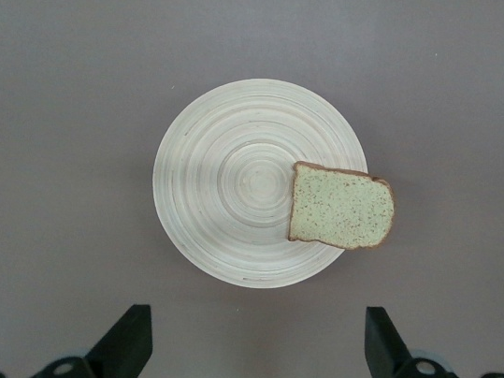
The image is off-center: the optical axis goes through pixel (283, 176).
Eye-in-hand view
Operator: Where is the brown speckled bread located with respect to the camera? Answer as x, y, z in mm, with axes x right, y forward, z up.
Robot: (80, 499, -44)
